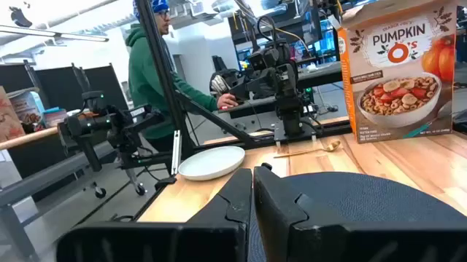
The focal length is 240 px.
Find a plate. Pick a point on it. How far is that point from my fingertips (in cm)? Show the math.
Where the fingertips would meet: at (254, 172), depth ≈ 10.9 cm
Plate: at (213, 163), depth ≈ 70.3 cm
Ahead = object depth - fingertip depth = 70.3 - 10.9 = 59.4 cm
Right of the fingertips ≈ -6.5 cm
Down from the fingertips ≈ 7.4 cm
Distance = √(ahead² + right² + down²) = √(59.4² + (-6.5)² + 7.4²) = 60.2 cm
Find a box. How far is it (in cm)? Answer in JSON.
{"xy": [398, 33], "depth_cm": 50.3}
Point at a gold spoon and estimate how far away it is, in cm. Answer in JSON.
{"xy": [331, 148], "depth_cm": 61.3}
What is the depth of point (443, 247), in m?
0.033
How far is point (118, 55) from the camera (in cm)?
448.2
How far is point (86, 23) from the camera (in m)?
4.235
